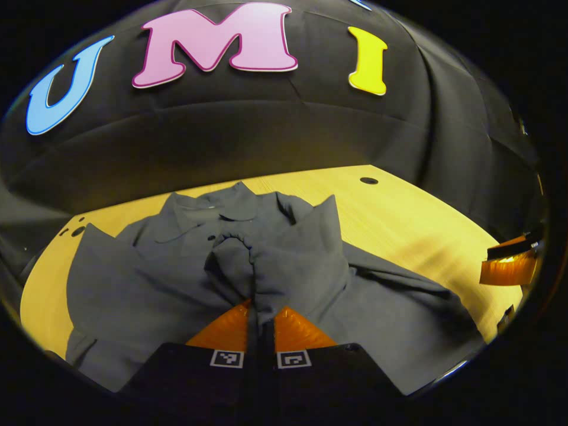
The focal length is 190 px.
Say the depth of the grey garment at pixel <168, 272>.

20.1 cm

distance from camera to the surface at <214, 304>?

16.8 cm

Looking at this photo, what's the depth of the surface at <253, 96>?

34.3 cm

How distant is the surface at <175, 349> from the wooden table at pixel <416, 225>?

42.7 cm

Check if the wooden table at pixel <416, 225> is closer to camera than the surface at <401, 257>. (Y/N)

N

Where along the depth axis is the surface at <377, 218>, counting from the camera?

34.9 cm

